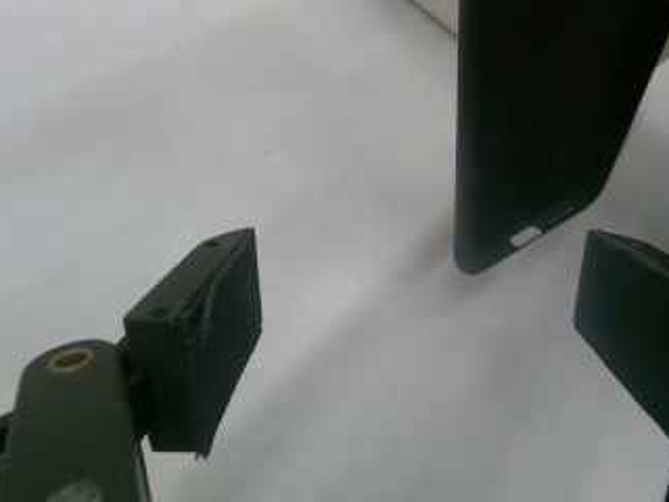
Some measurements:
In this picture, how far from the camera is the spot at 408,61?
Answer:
27.7 centimetres from the camera.
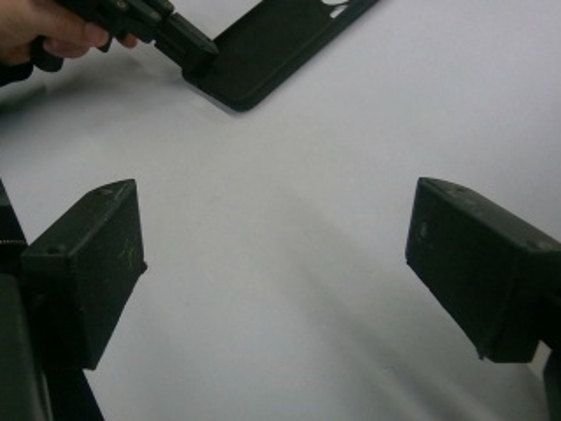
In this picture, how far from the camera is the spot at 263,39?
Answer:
28.4 centimetres from the camera.
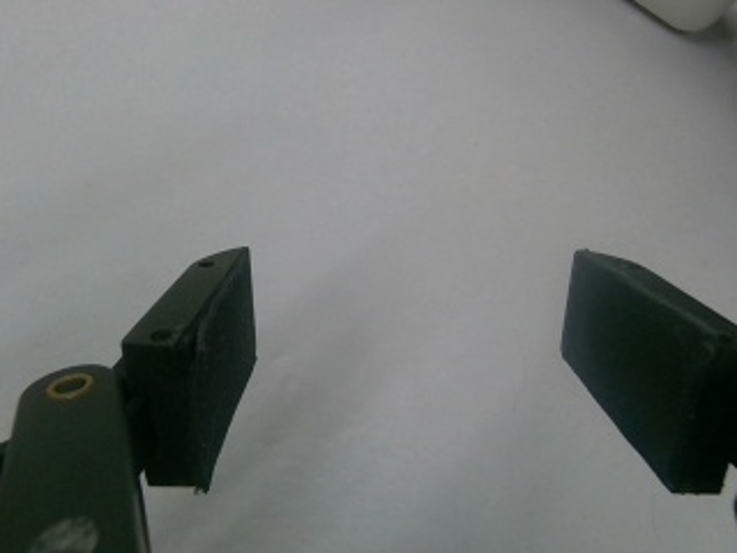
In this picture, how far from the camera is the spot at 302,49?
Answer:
22.3 centimetres from the camera.
